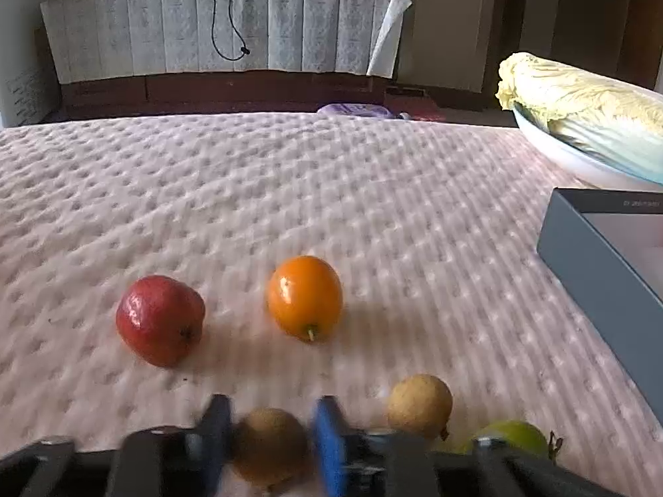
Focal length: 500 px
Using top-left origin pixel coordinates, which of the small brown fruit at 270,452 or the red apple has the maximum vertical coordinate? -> The small brown fruit.
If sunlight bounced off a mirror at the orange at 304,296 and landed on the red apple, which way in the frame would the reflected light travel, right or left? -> Left.
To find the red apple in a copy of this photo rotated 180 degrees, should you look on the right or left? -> Right.
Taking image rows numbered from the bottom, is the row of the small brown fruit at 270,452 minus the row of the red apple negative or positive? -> Negative.
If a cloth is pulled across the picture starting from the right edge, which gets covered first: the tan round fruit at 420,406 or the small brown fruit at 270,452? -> The tan round fruit.
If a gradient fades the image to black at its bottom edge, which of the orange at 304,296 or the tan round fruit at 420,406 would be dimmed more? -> The tan round fruit.
